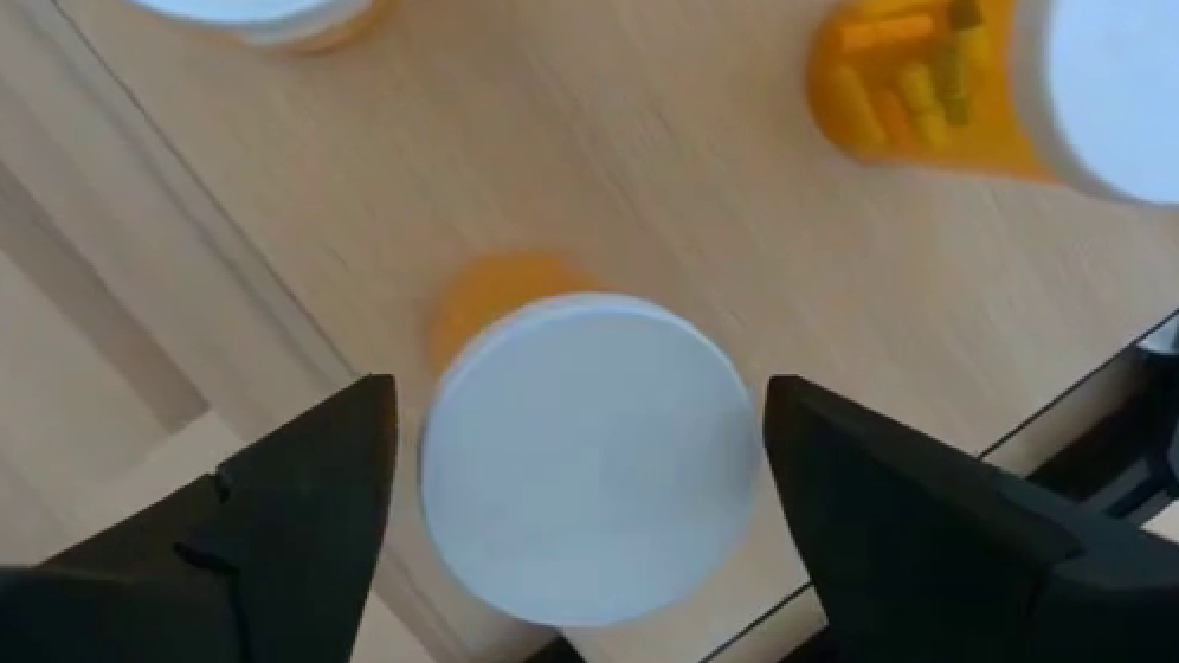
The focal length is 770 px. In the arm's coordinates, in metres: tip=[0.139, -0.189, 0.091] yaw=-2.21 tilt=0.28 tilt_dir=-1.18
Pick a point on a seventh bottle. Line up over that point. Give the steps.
Seventh bottle: at (588, 460)
Where the gripper would land: (592, 403)
Gap right in the picture ≈ -0.003 m
Gap up in the picture ≈ -0.005 m
Picture right, in the arm's axes = (cos(yaw), sin(yaw)) = (cos(-2.21), sin(-2.21)) = (-0.597, -0.803)
Picture up, in the arm's axes = (-sin(yaw), cos(yaw)) = (0.803, -0.597)
Move = gap right × picture right + gap up × picture up = -0.003 × (-0.597, -0.803) + (-0.005) × (0.803, -0.597) = (-0.002, 0.005) m
Goal = tip + move = (0.139, -0.189) + (-0.002, 0.005) = (0.137, -0.184) m
Distance to move = √((-0.002)² + 0.005²) = 0.005 m
Lined up to begin with (within 0.02 m)? 0.005 < 0.02, so yes
